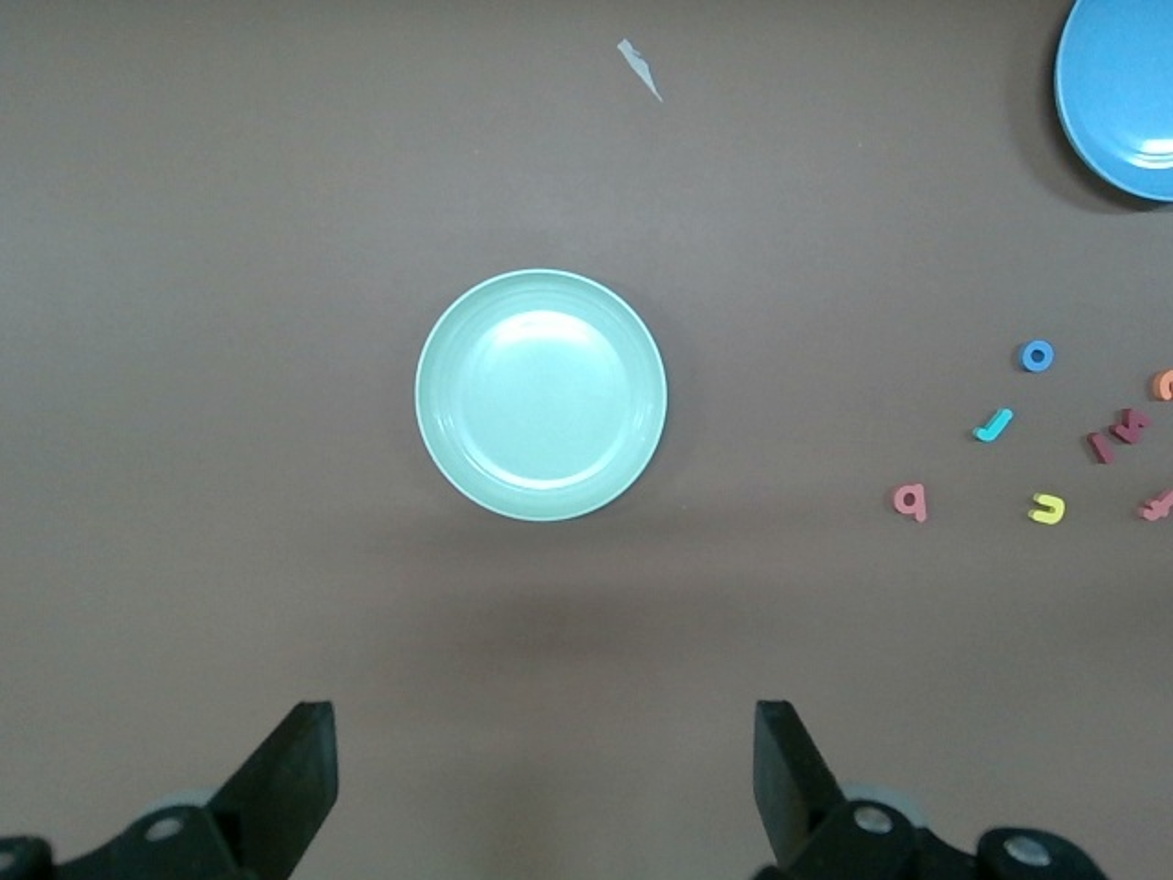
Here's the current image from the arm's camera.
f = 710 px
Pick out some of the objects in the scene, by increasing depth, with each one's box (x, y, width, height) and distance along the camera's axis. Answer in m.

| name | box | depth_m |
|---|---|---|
| blue plate | [1056, 0, 117, 202] | 0.538 |
| mint green plate | [416, 270, 251, 251] | 0.579 |
| pink letter | [893, 484, 34, 38] | 0.595 |

